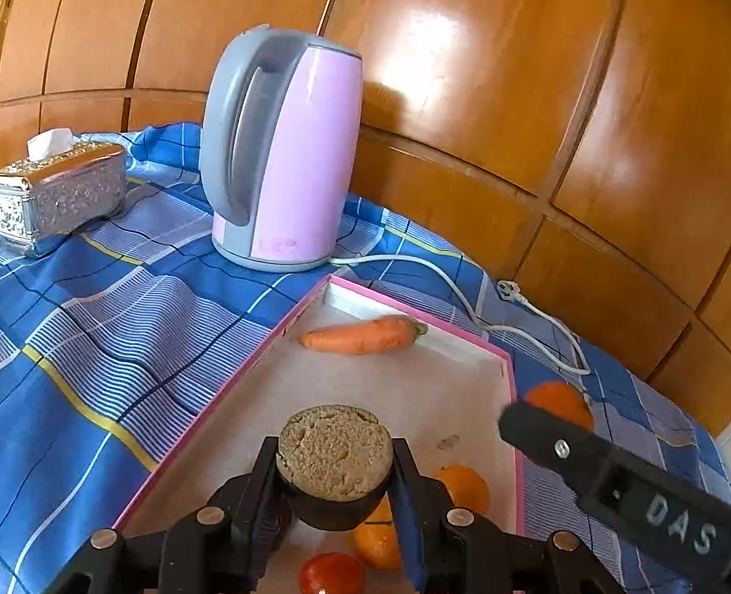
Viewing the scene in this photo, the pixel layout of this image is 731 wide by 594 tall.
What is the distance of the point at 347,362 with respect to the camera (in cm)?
28.0

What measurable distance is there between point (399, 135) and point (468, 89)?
0.127 meters

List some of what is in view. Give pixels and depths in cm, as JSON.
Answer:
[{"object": "counter", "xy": [43, 342], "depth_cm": 18.1}, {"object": "carrot", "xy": [359, 336], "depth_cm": 28.4}, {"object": "pink-rimmed tray", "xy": [508, 389], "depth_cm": 29.0}, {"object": "dark halved fruit", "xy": [334, 466], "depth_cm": 9.1}, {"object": "lilac kettle", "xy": [280, 149], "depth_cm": 30.1}, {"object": "red tomato", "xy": [332, 579], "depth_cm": 11.8}]

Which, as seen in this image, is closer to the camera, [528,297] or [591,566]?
[591,566]

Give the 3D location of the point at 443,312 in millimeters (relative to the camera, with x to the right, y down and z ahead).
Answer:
(84, 16, 386)

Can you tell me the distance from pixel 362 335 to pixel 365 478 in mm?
197

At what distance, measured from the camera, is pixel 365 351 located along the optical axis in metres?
0.288

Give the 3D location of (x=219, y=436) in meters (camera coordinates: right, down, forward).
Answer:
(-0.080, 0.075, 0.176)

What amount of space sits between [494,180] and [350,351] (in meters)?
0.367

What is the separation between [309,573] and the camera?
4.73 inches

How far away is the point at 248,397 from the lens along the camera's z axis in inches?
8.17

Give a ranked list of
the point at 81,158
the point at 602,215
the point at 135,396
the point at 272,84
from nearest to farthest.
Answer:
the point at 135,396, the point at 272,84, the point at 81,158, the point at 602,215

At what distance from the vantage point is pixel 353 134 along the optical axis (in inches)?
13.65

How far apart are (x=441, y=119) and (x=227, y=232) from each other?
33.9 centimetres

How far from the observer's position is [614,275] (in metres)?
0.494

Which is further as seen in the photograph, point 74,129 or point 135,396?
point 74,129

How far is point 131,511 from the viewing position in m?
0.108

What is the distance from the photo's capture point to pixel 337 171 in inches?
13.82
